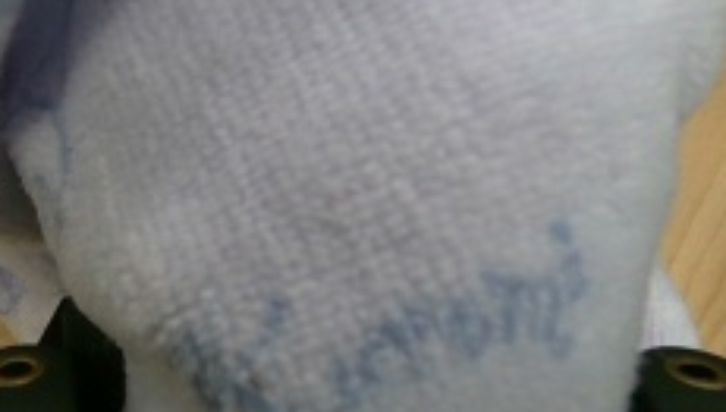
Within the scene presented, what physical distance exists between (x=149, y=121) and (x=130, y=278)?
0.046 ft

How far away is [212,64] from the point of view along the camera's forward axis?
5.7 cm

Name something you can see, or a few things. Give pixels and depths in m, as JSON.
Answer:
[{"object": "towel", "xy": [328, 187], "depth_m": 0.056}]

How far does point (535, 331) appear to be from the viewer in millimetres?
59

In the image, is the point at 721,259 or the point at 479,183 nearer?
the point at 479,183

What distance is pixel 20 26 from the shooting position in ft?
0.193

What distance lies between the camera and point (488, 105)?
0.058 metres

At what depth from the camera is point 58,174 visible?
62 millimetres

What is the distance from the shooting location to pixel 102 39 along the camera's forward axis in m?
0.059

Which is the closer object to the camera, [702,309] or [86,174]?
[86,174]

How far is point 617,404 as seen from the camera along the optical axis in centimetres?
6.7

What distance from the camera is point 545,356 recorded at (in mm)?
59

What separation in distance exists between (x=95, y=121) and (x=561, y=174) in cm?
4.0

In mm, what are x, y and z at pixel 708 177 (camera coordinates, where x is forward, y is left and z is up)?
(279, -125, 10)

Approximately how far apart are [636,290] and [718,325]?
21.7 cm

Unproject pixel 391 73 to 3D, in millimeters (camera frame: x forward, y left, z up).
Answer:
(57, -2, 11)

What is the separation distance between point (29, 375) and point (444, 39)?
0.057 m
